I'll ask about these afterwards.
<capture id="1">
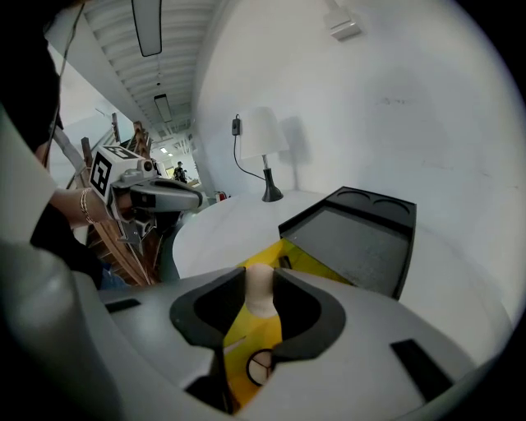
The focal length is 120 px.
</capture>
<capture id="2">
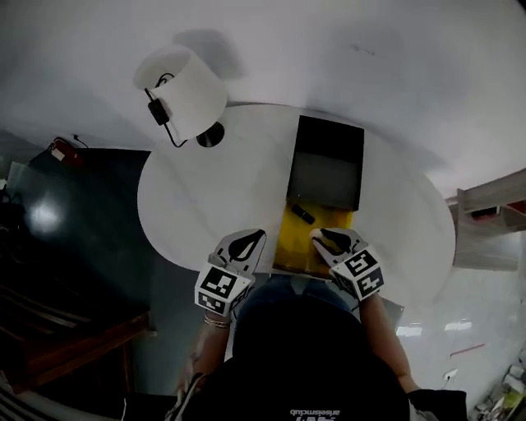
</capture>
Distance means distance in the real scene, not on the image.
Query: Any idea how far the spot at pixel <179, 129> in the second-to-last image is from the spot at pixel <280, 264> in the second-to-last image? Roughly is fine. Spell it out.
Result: four thousand six hundred thirty-seven millimetres
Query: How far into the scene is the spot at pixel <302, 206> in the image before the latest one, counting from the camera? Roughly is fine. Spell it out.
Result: four hundred thirty-six millimetres
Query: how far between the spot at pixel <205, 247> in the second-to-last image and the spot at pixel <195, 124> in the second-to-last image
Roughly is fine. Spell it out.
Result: three thousand two hundred nine millimetres
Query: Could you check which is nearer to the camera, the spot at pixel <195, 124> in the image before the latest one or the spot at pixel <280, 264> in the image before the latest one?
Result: the spot at pixel <280, 264> in the image before the latest one
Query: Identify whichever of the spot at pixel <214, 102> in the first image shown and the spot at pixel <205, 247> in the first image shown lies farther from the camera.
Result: the spot at pixel <214, 102> in the first image shown
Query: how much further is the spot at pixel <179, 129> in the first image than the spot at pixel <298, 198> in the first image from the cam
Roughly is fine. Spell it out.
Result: two thousand five hundred eighty-nine millimetres
